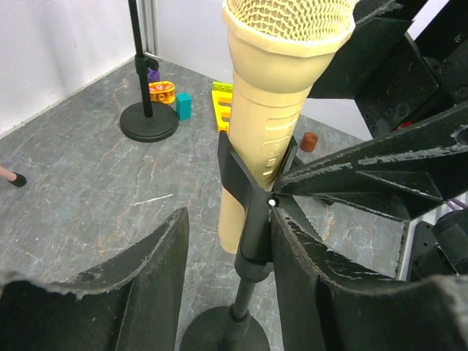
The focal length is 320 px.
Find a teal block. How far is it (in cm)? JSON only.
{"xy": [184, 102], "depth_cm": 62.8}
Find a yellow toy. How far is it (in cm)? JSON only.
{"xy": [221, 88], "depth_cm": 71.2}
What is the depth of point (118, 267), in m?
0.081
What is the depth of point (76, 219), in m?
0.481
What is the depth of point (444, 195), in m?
0.150
